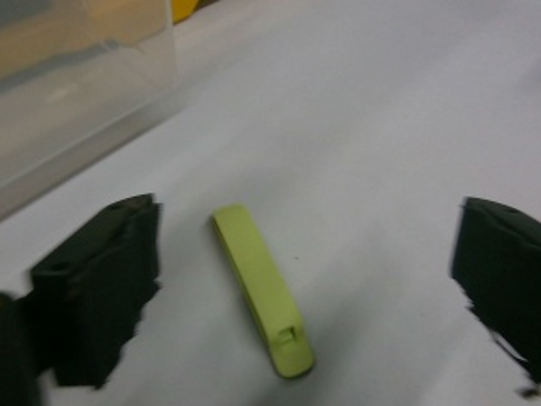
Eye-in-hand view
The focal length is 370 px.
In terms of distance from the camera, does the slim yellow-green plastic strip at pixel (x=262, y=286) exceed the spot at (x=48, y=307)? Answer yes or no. yes
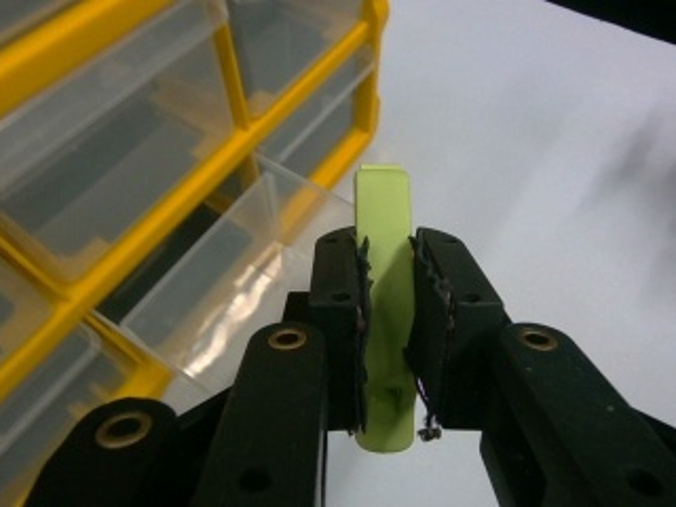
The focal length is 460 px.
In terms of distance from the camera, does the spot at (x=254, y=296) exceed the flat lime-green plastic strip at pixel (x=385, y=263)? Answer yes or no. yes
